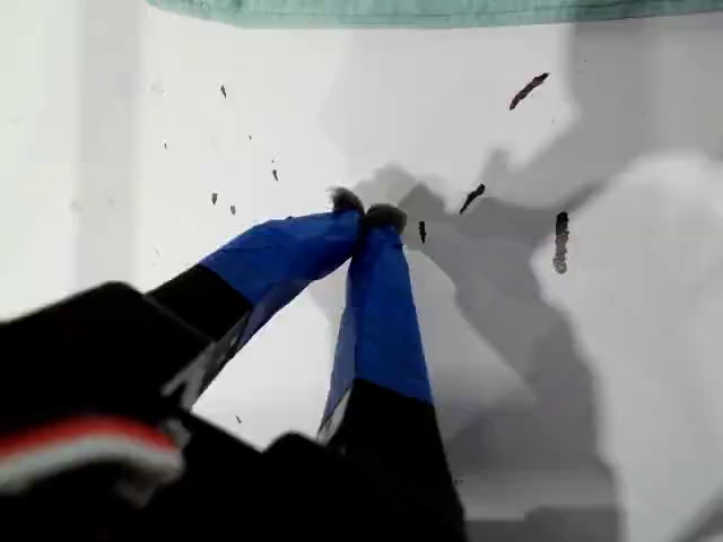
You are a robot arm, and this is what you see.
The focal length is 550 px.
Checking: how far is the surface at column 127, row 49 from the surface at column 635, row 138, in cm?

18.7

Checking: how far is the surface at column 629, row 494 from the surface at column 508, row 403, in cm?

4.2

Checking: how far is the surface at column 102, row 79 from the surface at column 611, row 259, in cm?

20.7

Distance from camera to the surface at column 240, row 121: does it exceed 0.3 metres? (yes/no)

no

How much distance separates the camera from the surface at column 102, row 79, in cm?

23.2

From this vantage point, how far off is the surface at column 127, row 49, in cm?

22.0

